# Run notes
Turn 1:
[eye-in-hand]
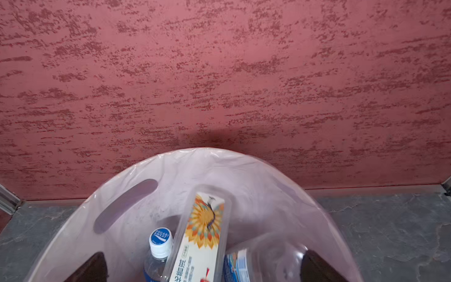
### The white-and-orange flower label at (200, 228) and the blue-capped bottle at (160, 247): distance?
2.3in

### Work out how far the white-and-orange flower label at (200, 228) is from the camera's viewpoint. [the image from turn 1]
9.6in

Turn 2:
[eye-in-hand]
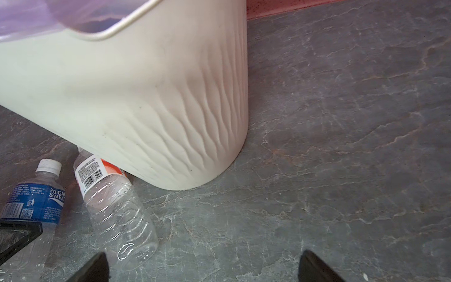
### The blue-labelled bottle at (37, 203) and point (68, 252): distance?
3.6in

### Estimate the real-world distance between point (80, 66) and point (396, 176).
13.3in

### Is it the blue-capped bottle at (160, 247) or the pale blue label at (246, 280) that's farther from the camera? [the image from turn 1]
the blue-capped bottle

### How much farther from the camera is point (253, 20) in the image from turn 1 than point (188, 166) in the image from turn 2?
1.8in

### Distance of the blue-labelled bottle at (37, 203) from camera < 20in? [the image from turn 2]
yes

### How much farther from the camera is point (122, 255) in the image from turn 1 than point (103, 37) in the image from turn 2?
6.7in

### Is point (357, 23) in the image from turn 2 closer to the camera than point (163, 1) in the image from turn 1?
no

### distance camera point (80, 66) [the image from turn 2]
3.8in

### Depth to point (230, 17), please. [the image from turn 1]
11.0in

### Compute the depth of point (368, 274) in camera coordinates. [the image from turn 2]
9.3in

